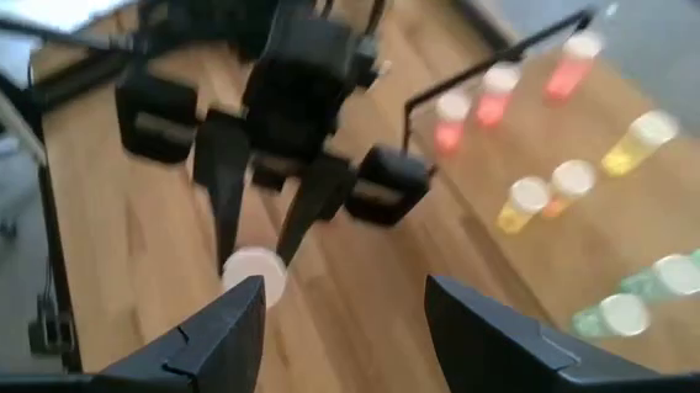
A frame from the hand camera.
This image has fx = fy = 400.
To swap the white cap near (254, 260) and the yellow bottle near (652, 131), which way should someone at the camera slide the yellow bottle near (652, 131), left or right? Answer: left
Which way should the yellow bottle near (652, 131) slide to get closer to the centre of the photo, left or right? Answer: left
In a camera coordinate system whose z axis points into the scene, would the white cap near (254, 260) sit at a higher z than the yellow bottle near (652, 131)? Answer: no
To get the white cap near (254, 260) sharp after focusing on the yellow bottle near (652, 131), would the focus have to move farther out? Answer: no
